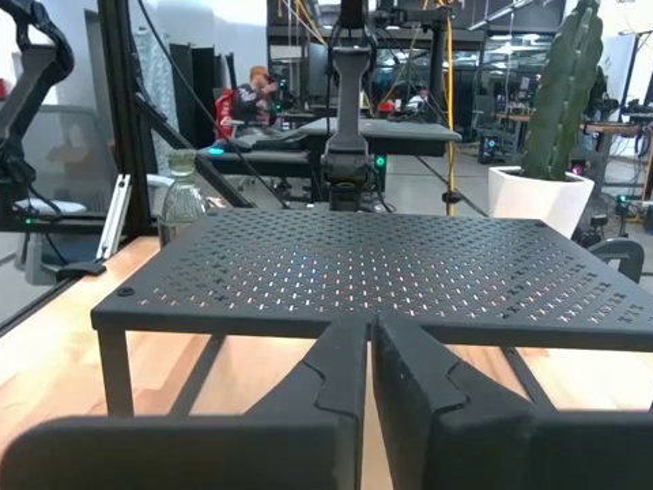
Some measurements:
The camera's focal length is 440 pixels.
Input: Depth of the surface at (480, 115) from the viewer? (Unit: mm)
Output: 5003 millimetres
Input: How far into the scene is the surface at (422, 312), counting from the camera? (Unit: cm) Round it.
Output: 24 centimetres
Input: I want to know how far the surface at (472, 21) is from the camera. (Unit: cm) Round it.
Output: 493 centimetres
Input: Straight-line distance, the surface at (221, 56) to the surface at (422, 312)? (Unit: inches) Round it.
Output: 225 inches
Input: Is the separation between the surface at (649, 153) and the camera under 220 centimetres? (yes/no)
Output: No
